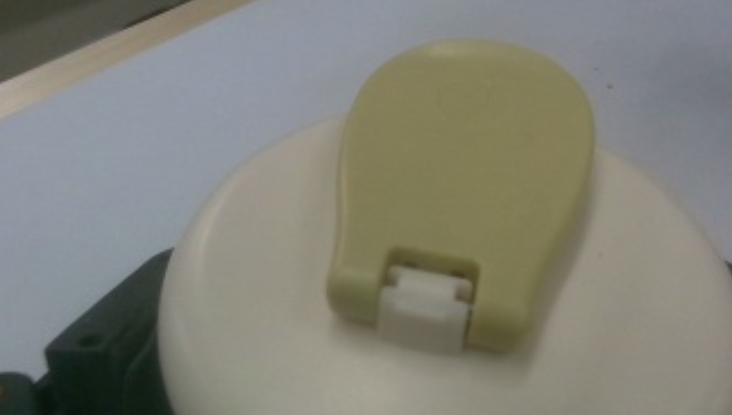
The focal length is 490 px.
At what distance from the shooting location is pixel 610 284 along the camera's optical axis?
2.50 inches

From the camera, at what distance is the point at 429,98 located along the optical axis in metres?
0.073

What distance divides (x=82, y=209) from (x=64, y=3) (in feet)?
4.543

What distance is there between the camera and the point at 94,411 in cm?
6.9

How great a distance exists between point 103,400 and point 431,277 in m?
0.049

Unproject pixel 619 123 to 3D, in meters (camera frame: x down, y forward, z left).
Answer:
(-0.048, 0.278, -0.145)

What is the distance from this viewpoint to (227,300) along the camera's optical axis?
0.069 m

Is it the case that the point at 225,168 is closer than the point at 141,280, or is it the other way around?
the point at 141,280

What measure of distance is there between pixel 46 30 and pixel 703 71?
1.521m

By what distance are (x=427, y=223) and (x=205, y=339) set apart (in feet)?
0.109

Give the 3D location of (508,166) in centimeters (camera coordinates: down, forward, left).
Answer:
(-0.6, 6.8, -2.0)

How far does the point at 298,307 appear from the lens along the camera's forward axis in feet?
0.221

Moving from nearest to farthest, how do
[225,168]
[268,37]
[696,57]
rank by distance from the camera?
[225,168] → [696,57] → [268,37]

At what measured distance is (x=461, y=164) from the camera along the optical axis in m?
0.067

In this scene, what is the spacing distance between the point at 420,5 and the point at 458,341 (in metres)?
0.398

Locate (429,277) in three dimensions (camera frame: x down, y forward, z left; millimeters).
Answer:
(9, 61, -8)

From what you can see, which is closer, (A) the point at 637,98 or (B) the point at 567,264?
(B) the point at 567,264

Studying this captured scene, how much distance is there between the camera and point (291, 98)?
0.322 metres

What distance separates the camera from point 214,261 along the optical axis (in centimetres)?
7.5

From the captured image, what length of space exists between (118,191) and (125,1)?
57.85 inches

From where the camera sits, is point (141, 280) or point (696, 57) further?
point (696, 57)

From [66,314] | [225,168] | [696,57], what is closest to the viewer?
[66,314]

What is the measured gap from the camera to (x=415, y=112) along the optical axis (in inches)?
2.84
